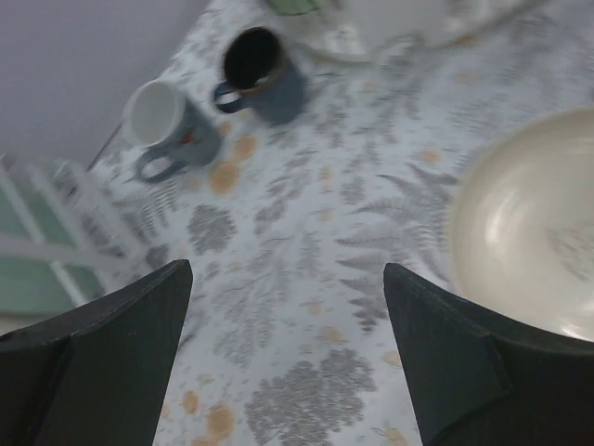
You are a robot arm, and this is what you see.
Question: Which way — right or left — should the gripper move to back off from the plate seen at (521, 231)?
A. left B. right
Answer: A.

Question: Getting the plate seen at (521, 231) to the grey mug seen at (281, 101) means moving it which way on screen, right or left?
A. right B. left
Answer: B.

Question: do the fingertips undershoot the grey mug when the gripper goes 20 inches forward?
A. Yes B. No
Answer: B.

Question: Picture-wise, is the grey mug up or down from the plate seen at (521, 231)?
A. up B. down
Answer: A.

